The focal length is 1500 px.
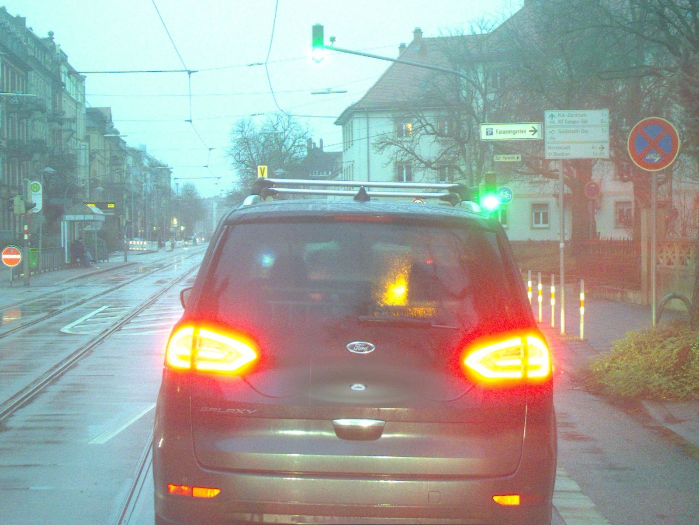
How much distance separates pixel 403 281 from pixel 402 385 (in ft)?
1.39

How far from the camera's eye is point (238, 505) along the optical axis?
616 centimetres

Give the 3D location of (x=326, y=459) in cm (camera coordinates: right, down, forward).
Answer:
(-10, 79, 608)

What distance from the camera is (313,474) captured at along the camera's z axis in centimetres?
607

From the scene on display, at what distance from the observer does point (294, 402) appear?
6.10 m

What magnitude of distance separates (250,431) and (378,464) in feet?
1.77

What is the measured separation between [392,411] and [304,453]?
1.30 feet

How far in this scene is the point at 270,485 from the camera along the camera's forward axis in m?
6.14

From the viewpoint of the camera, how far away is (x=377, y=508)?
19.9 feet

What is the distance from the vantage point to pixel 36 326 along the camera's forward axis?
46.8 metres

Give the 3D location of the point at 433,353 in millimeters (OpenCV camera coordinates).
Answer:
(346, 371, 6138)

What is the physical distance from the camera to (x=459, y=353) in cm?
620

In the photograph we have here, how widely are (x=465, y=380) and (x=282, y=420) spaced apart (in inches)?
30.3

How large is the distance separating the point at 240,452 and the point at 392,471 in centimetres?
63

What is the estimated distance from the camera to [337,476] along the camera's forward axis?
607cm

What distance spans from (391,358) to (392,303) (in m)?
0.22

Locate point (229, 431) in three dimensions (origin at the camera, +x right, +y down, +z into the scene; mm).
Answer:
(-493, 686, 6145)

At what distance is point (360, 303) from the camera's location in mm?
6172
